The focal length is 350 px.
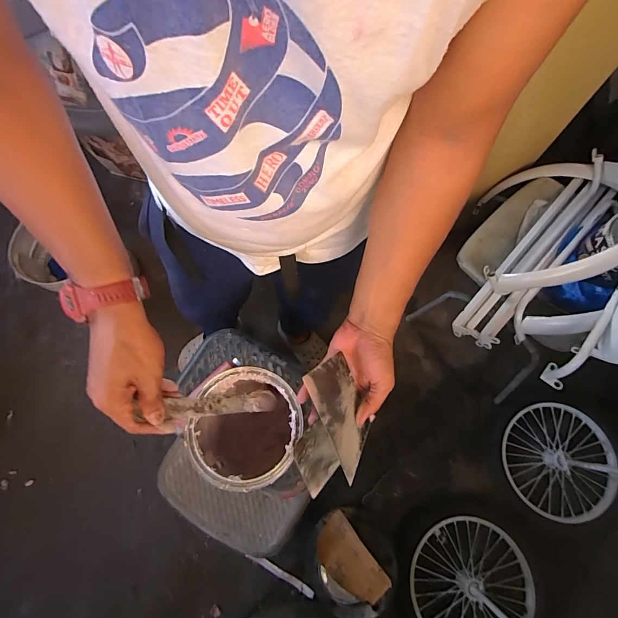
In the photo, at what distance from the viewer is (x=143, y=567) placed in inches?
42.60

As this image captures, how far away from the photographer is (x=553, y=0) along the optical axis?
0.701ft

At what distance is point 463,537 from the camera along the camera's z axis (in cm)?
108.2

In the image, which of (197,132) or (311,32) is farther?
(197,132)

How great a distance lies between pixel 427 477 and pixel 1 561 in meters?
1.347

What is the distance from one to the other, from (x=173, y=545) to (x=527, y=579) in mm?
1086

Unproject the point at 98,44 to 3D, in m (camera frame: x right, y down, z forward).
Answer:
(-0.122, -0.153, 0.203)

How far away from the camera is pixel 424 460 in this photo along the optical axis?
3.975 feet

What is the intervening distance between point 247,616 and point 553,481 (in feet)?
3.447

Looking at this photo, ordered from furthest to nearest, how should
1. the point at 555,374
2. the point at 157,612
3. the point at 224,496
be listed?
the point at 157,612 → the point at 224,496 → the point at 555,374

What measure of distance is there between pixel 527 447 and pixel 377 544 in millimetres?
607

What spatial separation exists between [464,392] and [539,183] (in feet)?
2.422

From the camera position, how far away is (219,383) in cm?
51.3

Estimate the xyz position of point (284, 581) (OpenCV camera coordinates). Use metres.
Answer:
(-0.077, 0.849, 1.091)

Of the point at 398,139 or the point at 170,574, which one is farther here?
the point at 170,574

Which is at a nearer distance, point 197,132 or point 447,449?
point 197,132

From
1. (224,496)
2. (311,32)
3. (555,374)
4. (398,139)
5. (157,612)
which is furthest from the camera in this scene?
(157,612)

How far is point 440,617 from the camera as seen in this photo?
1.009 metres

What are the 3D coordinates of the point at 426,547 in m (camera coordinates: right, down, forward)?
(0.362, 0.738, 1.083)

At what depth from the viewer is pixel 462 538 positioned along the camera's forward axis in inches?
42.56

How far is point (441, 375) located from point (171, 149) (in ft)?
4.206

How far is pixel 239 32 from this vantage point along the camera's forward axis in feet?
0.671

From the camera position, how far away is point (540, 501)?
3.676 ft
